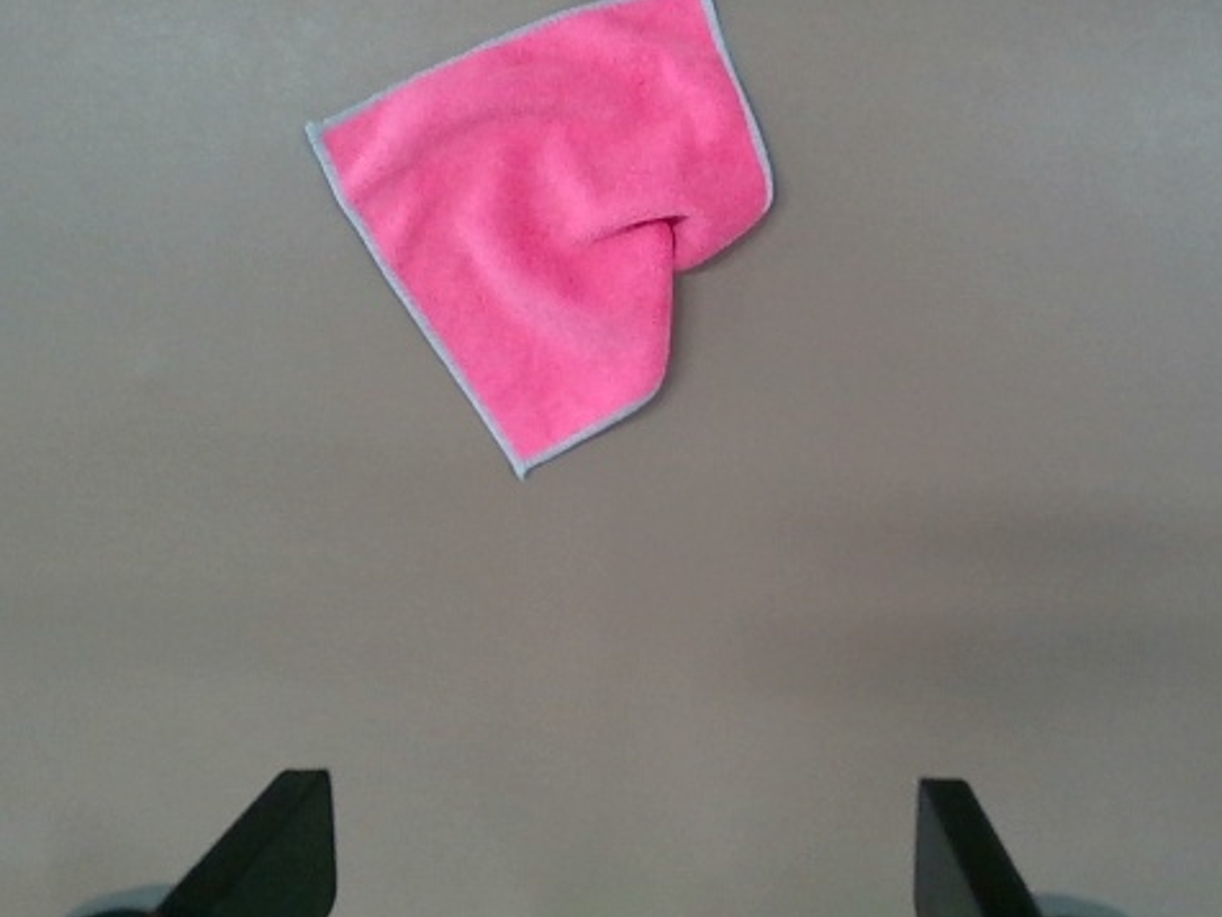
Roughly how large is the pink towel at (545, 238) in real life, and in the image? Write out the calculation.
Real size ≈ 22.1 cm
Edges: (407, 304), (757, 138)
Size in the image = sqrt((757 - 407)^2 + (304 - 138)^2) = 387 px
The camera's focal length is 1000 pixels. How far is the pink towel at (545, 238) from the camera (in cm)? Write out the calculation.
Distance from the camera = focal length * real size / size in the image = 1000 * 22.1 / 387 = 57.1 cm
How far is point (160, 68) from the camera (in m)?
0.546
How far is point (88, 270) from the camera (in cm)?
56.4
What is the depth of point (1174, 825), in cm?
65.0
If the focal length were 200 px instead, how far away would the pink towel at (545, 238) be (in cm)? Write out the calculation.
Distance from the camera = focal length * real size / size in the image = 200 * 22.1 / 387 = 11.4 cm
